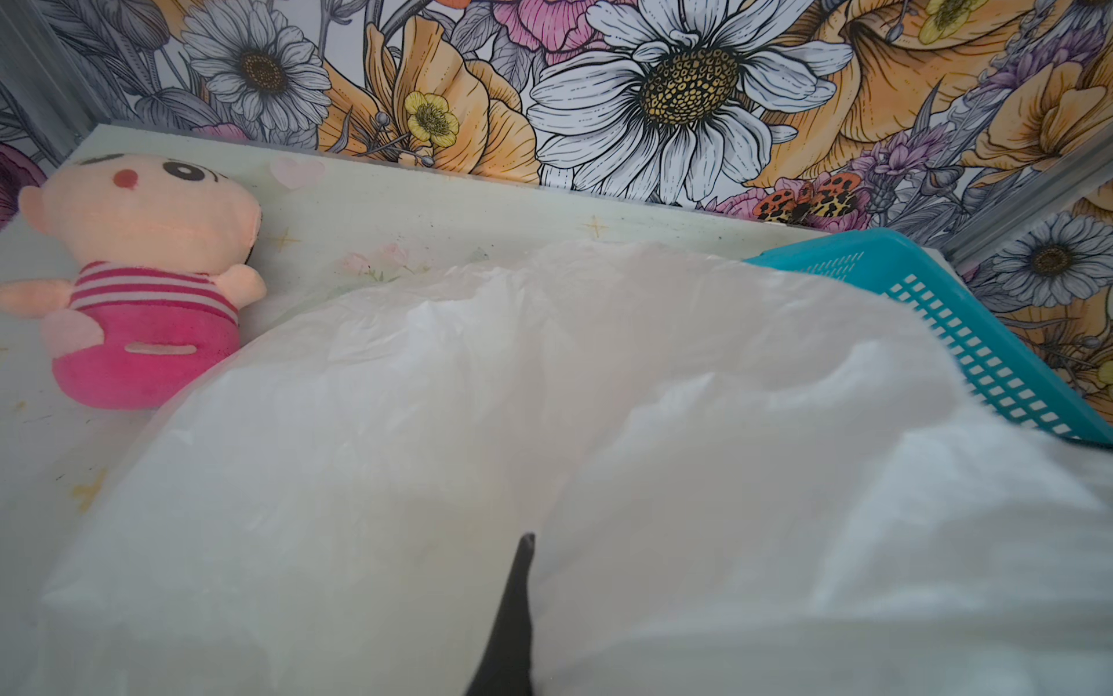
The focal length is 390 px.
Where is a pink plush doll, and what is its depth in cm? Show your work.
Position in the image: (156, 223)
Opposite edges: (107, 408), (161, 157)
Size in the image = √((161 - 107)² + (408 - 157)²) = 257 px
Actual size ≈ 16.5 cm
Distance = focal length × actual size / size in the image = 390 × 16.5 / 257 = 25.0 cm
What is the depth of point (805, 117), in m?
0.470
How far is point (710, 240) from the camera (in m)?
0.510
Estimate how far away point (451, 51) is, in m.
0.393
